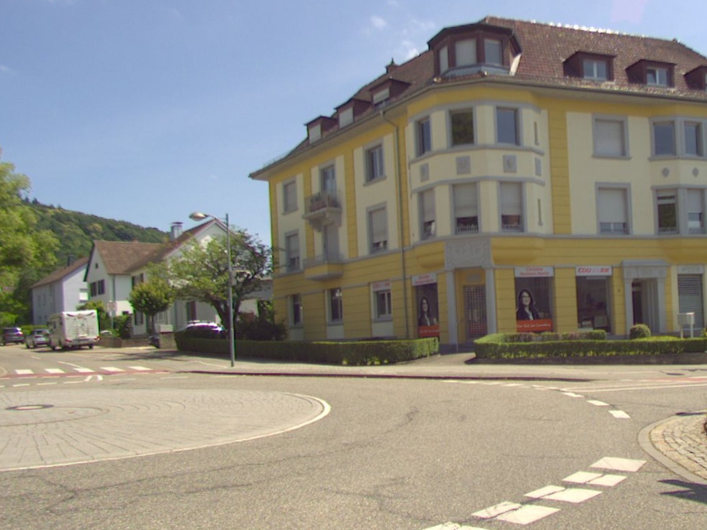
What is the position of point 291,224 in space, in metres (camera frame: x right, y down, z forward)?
(-3.42, -2.25, 42.63)

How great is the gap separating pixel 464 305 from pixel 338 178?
11.3 m

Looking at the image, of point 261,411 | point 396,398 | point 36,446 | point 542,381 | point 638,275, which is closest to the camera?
point 36,446

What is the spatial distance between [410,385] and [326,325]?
21.9 meters

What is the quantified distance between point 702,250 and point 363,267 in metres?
16.1

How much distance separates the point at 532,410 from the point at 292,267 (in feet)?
107

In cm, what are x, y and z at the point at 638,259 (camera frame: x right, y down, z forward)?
(1282, -32, 3078)

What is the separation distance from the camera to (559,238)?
2995 cm

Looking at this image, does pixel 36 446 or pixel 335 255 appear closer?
pixel 36 446

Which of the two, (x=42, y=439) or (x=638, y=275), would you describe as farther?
(x=638, y=275)

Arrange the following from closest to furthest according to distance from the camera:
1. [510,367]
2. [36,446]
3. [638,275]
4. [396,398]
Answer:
[36,446], [396,398], [510,367], [638,275]

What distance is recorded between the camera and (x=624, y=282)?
99.8 feet

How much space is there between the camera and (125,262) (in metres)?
80.0

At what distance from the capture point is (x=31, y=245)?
42790 mm

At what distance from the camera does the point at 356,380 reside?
20.0 meters

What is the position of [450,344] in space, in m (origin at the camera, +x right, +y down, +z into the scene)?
(3.97, 3.15, 28.91)

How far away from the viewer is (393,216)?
33.7 m

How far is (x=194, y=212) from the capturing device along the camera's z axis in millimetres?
27772

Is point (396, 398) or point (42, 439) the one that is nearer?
point (42, 439)

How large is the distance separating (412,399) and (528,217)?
663 inches

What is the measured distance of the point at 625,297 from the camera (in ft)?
99.6

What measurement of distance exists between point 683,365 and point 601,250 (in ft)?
25.6

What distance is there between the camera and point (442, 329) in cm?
3013
